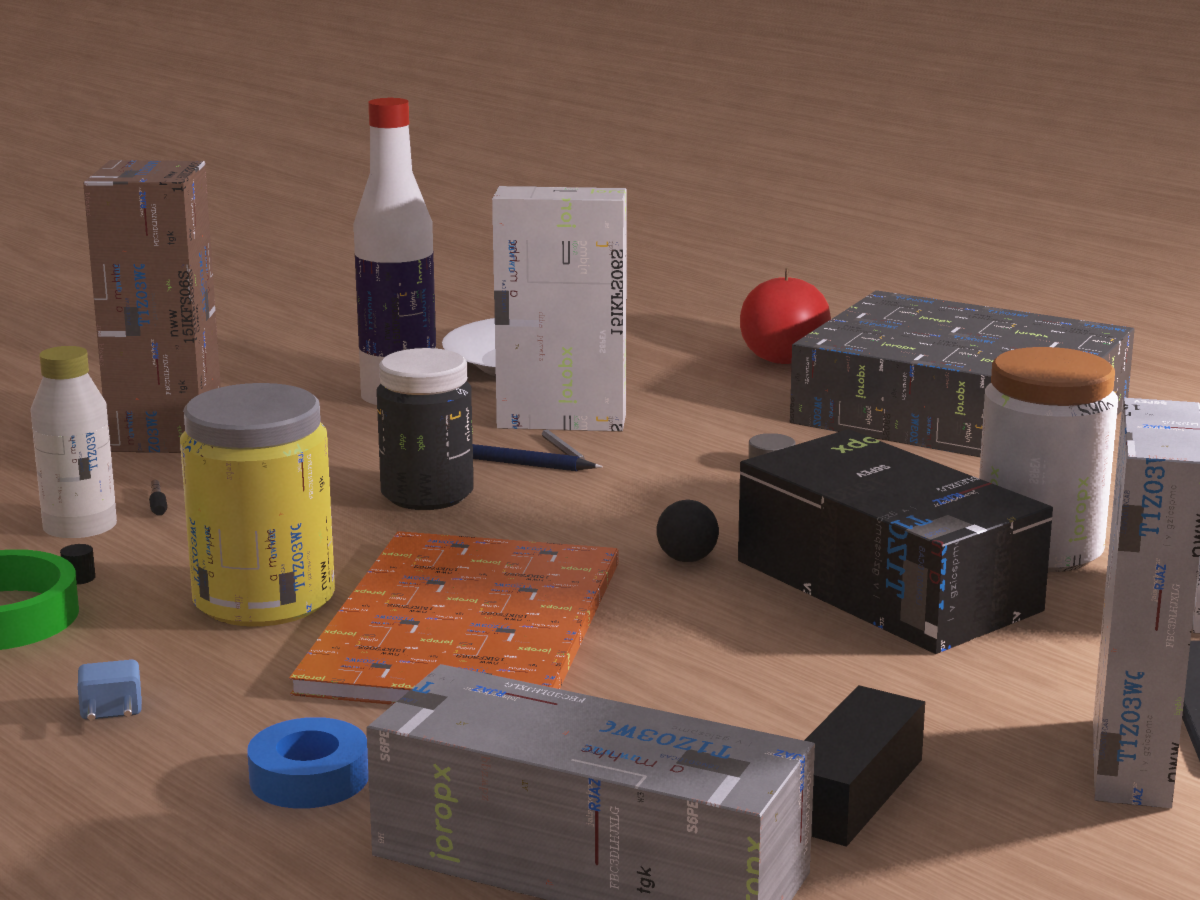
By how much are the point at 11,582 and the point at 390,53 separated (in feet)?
6.28

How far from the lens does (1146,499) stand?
98.4 centimetres

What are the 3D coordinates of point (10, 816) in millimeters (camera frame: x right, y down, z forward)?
(-293, 182, 1032)

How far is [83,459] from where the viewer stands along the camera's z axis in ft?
4.42

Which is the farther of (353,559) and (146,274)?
(146,274)

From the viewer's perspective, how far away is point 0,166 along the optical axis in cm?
238.0

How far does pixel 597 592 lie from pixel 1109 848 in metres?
0.37

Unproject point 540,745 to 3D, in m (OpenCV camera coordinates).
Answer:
(-0.027, 0.136, 0.954)

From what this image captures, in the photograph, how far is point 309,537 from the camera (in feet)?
4.03

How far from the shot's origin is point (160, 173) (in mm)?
1463

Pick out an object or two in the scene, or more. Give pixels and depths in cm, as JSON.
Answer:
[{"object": "pen", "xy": [531, 458], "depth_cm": 147.7}]

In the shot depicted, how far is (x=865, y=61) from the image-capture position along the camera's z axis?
3.01 meters

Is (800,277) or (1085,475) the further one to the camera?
(800,277)

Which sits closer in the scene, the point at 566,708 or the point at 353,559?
the point at 566,708

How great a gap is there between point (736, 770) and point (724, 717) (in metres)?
0.20

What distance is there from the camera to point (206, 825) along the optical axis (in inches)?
40.30

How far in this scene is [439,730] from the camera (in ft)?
3.17

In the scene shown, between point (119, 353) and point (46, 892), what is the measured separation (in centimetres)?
59.1
